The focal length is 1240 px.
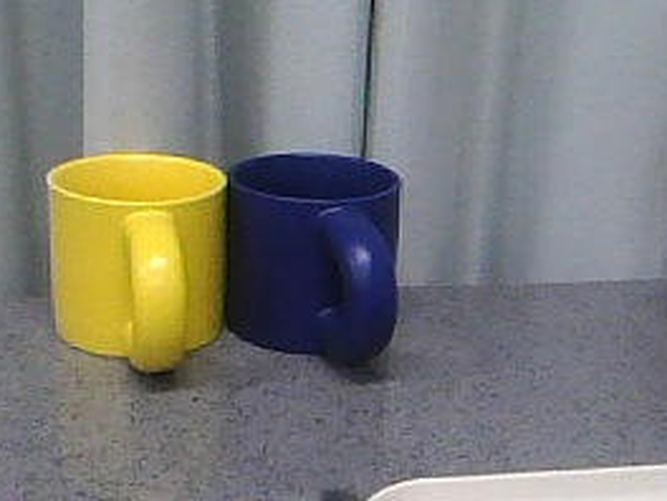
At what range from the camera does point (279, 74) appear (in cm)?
67.2

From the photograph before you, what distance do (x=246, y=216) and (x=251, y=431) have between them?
120 millimetres

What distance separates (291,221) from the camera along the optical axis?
597 millimetres

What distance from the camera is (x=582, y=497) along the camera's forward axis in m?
0.487

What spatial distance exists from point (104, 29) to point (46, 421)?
0.216 m

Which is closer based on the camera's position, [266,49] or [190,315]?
[190,315]

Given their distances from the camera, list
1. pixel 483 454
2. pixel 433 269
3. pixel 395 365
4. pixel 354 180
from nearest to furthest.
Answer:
pixel 483 454 < pixel 395 365 < pixel 354 180 < pixel 433 269

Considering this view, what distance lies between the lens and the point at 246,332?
0.635 metres

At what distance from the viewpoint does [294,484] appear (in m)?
0.497

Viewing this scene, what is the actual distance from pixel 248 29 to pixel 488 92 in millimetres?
137

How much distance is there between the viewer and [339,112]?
0.679 m

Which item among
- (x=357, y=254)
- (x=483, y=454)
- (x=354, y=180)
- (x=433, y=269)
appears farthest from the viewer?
(x=433, y=269)

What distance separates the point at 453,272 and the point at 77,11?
257 mm

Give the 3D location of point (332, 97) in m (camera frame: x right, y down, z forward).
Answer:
(-0.001, -0.082, 0.674)

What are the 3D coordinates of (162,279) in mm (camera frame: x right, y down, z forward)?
(-77, 13, 557)

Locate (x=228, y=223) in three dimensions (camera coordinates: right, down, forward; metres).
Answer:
(-0.053, -0.013, 0.625)

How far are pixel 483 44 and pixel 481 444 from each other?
0.247m

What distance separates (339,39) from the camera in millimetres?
665

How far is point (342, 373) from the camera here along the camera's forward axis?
0.602 m

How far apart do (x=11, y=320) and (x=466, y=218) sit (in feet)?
0.856

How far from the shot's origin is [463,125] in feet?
2.291

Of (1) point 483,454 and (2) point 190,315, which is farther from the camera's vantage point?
(2) point 190,315

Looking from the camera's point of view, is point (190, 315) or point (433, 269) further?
point (433, 269)
